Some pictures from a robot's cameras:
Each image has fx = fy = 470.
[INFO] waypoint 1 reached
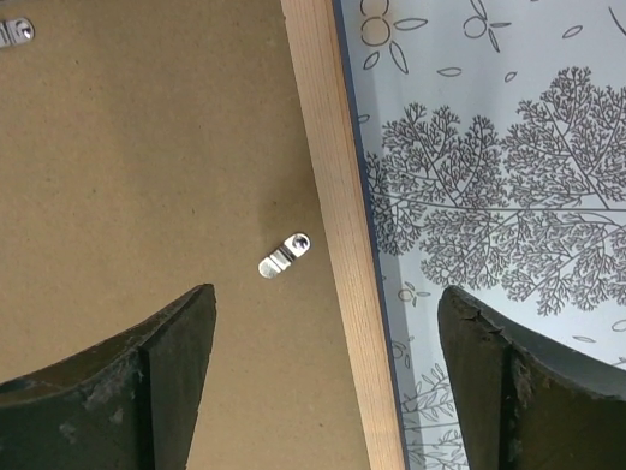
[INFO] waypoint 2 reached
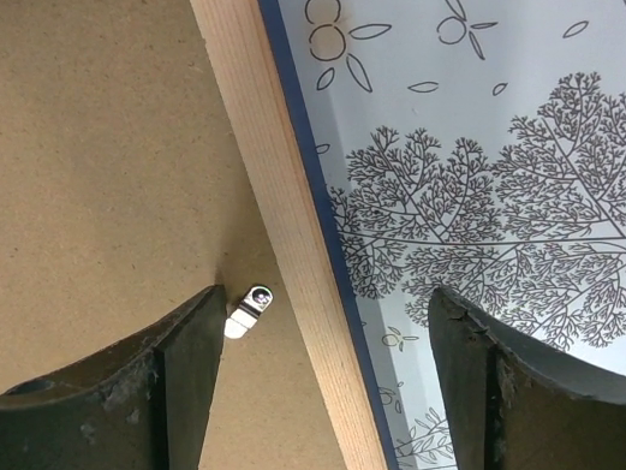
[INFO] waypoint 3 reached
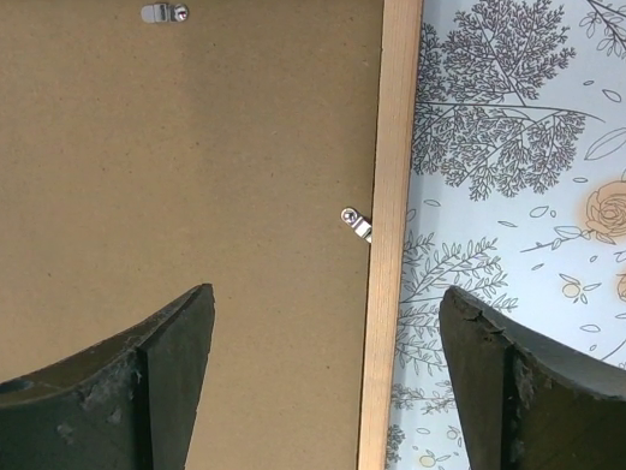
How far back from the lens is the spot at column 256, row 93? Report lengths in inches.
It's roughly 9.0 inches from the lens.

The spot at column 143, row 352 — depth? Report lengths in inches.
About 3.8 inches.

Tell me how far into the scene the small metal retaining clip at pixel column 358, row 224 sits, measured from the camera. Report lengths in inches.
Estimated at 9.4 inches.

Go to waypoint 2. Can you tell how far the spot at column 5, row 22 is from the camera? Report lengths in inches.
I'd estimate 5.0 inches.

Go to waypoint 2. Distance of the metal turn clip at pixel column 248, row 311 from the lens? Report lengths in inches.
6.1 inches from the camera.

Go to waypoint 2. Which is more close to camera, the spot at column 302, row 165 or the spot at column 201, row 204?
The spot at column 302, row 165 is the nearer one.

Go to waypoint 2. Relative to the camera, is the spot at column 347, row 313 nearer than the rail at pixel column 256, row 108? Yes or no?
No

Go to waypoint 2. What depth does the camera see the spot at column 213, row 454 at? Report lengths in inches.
Around 7.7 inches.

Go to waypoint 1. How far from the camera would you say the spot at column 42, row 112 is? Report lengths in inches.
I'd estimate 7.1 inches.

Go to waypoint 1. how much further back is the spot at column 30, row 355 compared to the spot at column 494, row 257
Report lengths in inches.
Depth difference is 2.2 inches.

